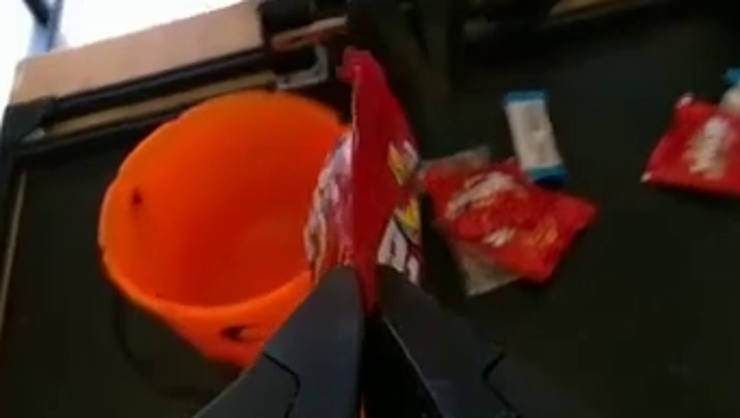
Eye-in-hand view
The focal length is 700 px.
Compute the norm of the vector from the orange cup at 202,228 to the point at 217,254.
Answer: Around 2.6 cm, point to point.
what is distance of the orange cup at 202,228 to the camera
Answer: Close to 53.9 cm.
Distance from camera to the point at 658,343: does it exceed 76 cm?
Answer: no
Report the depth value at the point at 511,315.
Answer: 52.1 cm.
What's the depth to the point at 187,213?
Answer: Around 52.6 cm.
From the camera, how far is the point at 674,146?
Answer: The point at 674,146 sits about 57.4 cm away.
